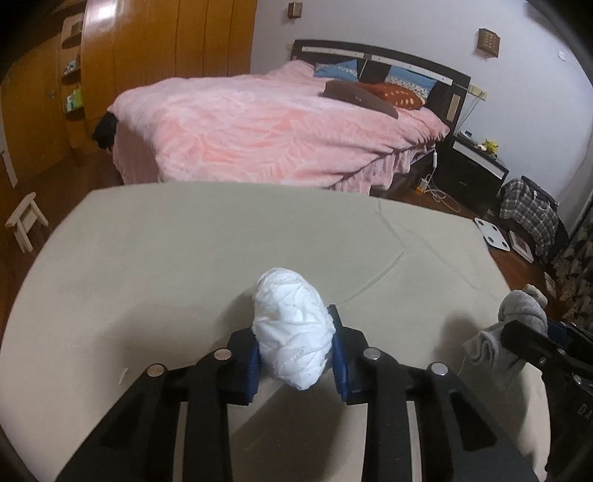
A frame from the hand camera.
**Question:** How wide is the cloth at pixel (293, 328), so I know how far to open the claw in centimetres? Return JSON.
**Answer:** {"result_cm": 3}

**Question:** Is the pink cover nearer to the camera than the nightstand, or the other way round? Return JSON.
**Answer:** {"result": "pink cover"}

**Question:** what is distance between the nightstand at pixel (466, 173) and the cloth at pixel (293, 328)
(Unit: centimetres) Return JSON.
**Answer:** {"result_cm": 185}

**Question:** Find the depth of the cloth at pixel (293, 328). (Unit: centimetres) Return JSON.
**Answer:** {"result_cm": 9}

